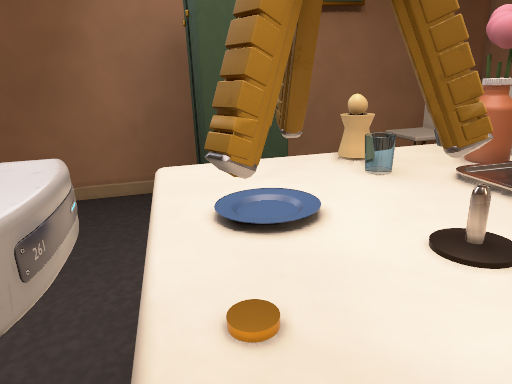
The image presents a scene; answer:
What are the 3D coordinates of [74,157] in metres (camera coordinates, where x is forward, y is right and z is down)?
(3.243, -1.589, -0.302)

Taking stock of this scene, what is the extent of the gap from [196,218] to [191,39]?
1800 millimetres

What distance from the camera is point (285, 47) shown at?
0.16 metres

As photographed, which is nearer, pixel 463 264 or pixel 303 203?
pixel 463 264

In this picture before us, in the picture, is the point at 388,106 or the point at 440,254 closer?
the point at 440,254

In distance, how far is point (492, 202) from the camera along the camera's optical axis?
2.328 ft

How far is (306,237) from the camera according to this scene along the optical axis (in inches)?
23.18

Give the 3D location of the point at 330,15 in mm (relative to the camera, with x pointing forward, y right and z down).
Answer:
(3402, 684, -1620)

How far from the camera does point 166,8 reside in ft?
10.11

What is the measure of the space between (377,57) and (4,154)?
3482 mm

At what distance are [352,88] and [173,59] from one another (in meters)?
1.73

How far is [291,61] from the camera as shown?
0.23 meters

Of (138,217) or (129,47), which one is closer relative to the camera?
(138,217)

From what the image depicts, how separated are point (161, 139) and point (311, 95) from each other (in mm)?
1480

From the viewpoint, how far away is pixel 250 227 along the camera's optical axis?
637 millimetres

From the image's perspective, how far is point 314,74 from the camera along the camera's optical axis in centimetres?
352.1

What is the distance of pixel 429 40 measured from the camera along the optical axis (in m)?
0.17

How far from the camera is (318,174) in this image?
3.146 feet

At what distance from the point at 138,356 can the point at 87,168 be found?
3263mm

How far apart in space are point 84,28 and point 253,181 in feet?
9.20

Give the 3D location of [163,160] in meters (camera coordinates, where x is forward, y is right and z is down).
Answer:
(3.425, -0.855, -0.291)

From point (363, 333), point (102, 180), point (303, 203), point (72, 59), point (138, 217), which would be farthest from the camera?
point (102, 180)

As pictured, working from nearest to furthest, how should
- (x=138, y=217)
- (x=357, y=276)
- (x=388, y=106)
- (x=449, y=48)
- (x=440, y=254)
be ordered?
(x=449, y=48), (x=357, y=276), (x=440, y=254), (x=138, y=217), (x=388, y=106)
